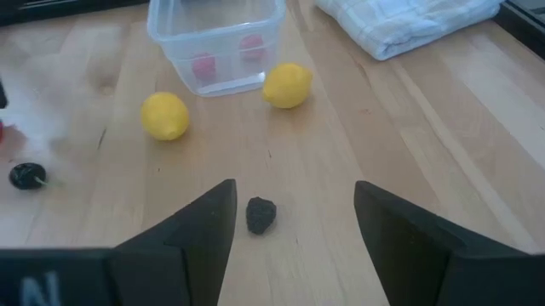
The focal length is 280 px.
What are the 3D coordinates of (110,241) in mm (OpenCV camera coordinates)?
(-129, 70, 217)

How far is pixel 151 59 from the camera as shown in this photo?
35.9 centimetres

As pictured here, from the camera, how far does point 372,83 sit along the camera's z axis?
0.975 feet

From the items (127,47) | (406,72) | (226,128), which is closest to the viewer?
(226,128)

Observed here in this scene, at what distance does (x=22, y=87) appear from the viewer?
348mm

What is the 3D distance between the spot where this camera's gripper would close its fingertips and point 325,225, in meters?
0.112

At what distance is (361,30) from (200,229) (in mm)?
310

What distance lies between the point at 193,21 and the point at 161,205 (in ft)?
0.765

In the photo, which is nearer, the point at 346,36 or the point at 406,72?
the point at 406,72

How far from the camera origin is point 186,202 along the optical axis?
0.232 metres

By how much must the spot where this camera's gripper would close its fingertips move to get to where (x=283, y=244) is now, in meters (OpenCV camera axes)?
(-0.003, 0.049, 0.096)

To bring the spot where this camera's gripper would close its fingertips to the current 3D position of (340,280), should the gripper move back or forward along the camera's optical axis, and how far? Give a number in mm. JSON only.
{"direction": "forward", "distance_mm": 78}

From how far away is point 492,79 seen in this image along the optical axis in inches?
11.27

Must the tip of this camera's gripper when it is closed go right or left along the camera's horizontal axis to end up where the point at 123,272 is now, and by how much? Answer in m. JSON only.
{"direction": "left", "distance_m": 0.033}

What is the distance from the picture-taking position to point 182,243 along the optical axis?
6.2 cm

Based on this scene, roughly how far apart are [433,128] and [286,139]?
13.6cm

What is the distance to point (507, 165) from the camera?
0.227m

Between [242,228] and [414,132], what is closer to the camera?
[242,228]

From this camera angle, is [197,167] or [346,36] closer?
[197,167]

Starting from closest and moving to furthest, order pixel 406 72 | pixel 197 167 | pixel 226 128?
1. pixel 197 167
2. pixel 226 128
3. pixel 406 72

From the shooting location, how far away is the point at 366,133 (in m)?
0.258

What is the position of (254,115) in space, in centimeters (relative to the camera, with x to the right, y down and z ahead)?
(-2.0, -3.9, 28.5)

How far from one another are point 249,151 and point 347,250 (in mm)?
119

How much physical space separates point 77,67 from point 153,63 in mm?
105

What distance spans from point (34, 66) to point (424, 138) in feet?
1.600

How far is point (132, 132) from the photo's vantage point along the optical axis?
28.5 cm

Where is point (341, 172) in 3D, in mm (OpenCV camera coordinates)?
(57, 16, 237)
